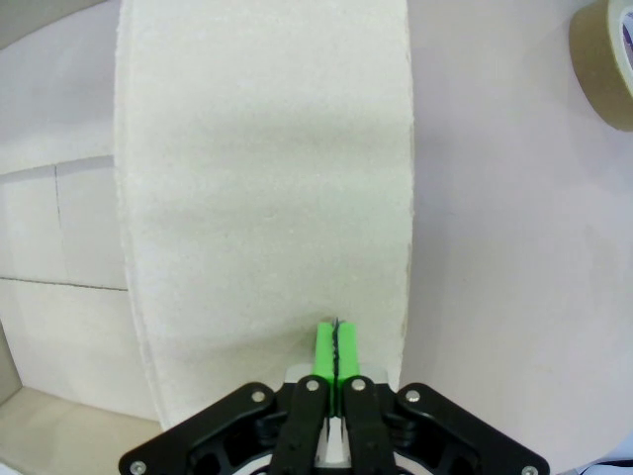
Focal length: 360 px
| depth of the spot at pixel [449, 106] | 20 cm. |
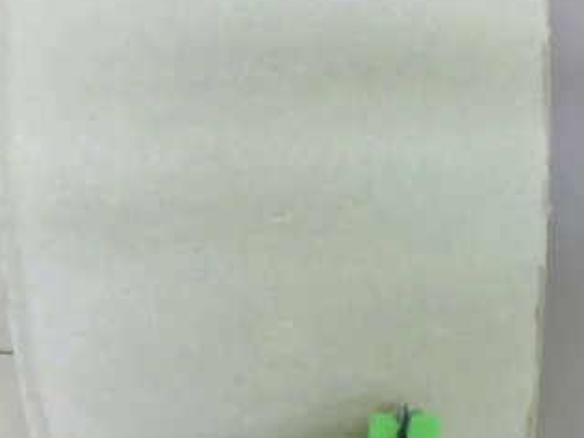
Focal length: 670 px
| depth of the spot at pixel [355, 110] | 12 cm. |
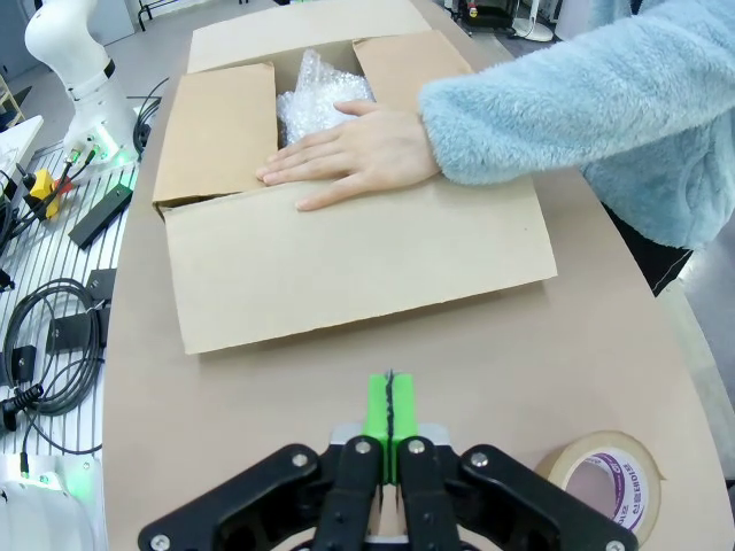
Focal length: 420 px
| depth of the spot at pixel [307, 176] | 33 cm. |
